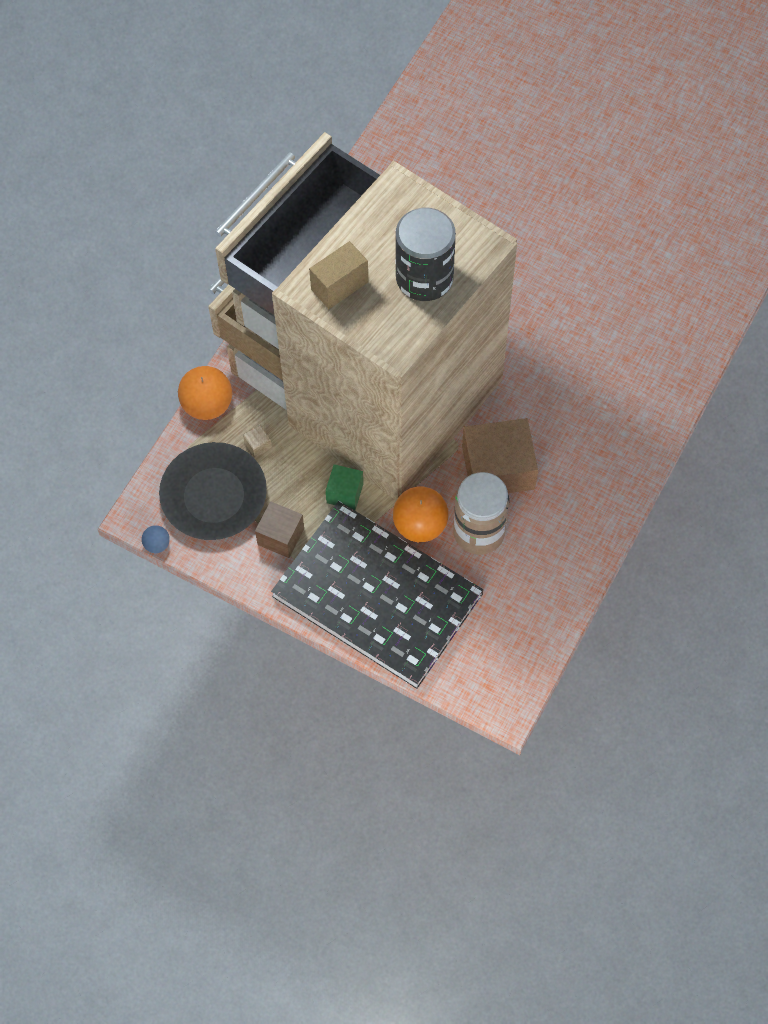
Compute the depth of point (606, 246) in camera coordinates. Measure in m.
It's 2.75 meters away.
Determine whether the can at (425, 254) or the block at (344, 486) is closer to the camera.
The can sits closer.
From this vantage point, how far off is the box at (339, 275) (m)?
Close to 2.23 meters.
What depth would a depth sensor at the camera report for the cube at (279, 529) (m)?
Looks like 2.51 meters.
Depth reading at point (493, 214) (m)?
The depth is 2.78 meters.
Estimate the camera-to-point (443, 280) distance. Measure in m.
Point (443, 280) sits about 2.24 meters away.
